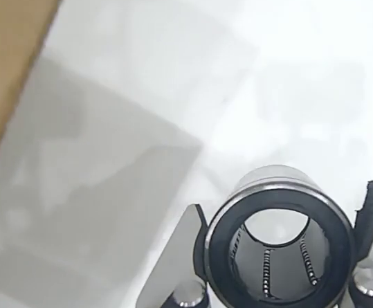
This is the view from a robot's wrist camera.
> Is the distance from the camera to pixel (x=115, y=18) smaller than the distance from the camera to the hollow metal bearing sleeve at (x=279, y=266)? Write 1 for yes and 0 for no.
0
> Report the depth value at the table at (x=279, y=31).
It's roughly 22.1cm from the lens.
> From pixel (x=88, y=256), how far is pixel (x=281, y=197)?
Estimated: 17.6cm.
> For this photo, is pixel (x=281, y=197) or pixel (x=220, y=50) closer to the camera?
Pixel (x=281, y=197).
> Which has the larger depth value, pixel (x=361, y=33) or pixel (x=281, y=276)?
Pixel (x=361, y=33) is further away.
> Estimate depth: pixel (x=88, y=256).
Depth: 23.4cm.
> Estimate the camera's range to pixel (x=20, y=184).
It's roughly 24.3cm from the lens.
